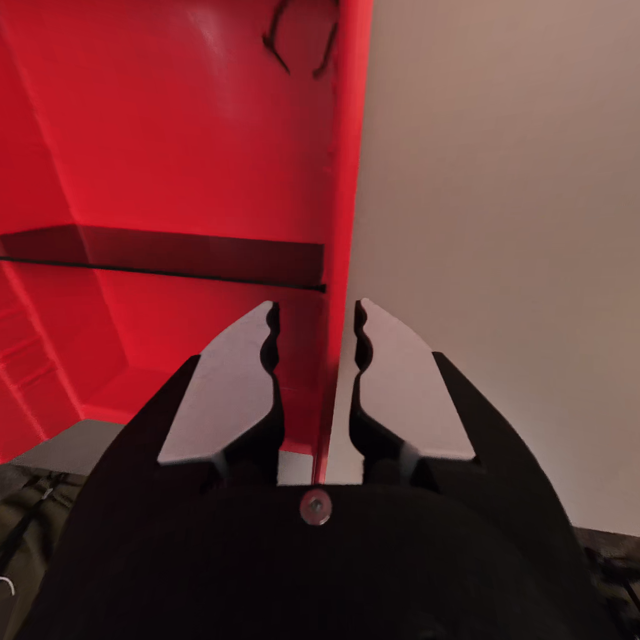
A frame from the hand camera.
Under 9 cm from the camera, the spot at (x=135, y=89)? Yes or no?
no
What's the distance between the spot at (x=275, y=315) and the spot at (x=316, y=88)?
Estimated: 122 mm.
